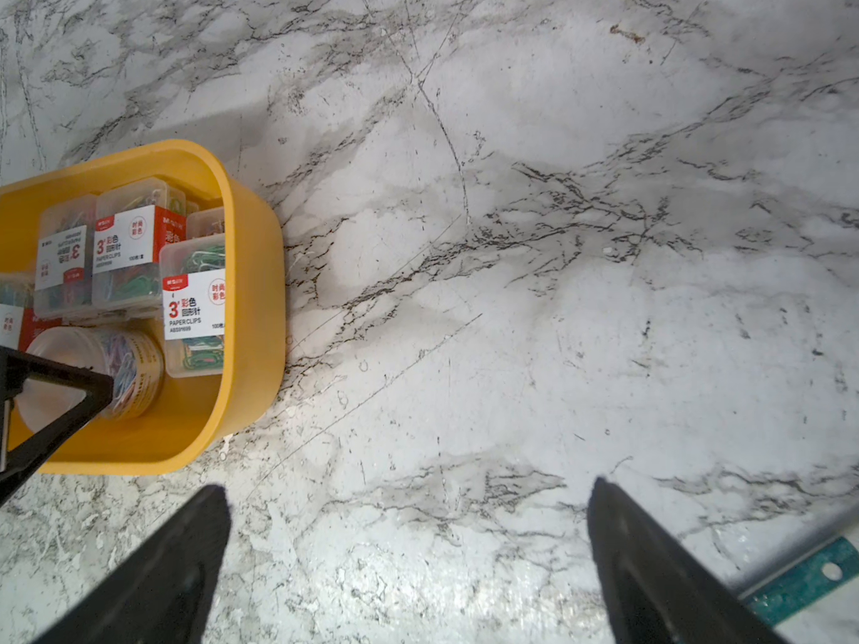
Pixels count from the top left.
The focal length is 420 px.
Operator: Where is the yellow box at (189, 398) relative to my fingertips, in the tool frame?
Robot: 0.149 metres to the left, 0.108 metres down, 0.154 metres forward
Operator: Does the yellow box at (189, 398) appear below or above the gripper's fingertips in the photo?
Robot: above
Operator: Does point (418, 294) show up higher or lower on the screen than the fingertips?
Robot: higher
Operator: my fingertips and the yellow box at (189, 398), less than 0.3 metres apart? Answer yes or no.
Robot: yes
